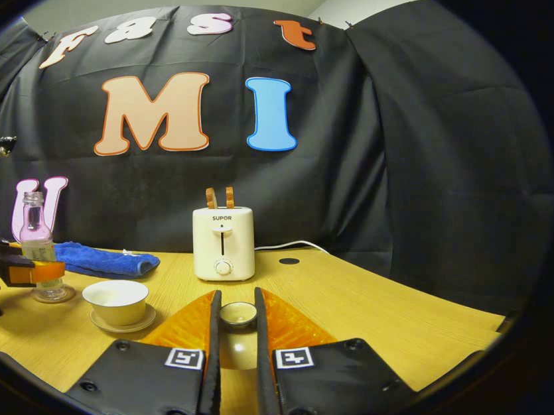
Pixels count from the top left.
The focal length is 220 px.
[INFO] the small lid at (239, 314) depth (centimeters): 12
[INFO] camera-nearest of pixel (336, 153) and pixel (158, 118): pixel (158, 118)
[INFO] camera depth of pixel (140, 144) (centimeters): 55
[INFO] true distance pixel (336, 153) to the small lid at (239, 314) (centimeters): 68
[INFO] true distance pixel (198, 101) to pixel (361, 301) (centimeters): 76
